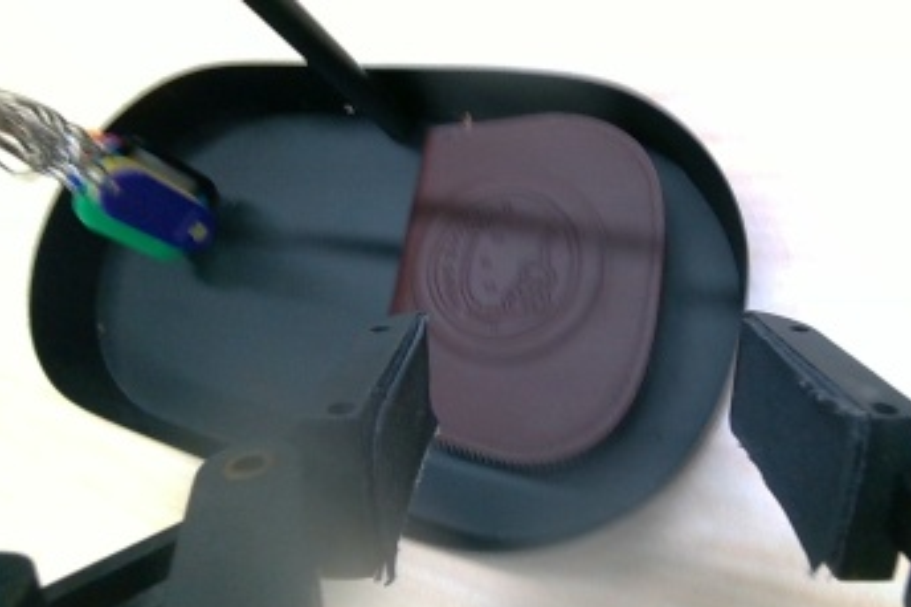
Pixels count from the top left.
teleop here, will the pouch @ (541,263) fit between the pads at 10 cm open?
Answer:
Yes.
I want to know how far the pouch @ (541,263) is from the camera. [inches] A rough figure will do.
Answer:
Its depth is about 7 in.
